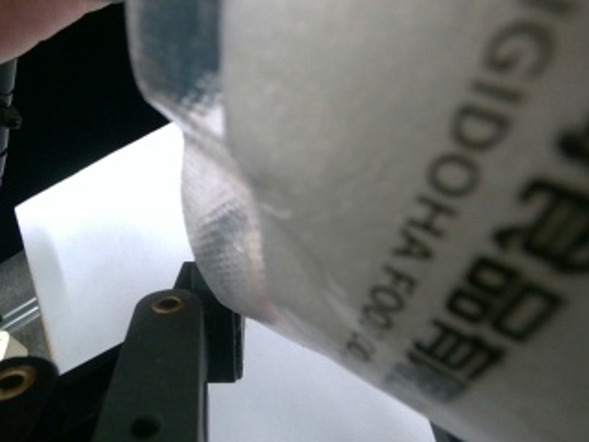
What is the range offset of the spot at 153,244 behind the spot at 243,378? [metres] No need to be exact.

0.08

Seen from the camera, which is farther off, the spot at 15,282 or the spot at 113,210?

spot at 15,282

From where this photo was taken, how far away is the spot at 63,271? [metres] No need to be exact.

0.30

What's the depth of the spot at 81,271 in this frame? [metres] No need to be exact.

0.30

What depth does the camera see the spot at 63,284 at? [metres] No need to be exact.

0.29

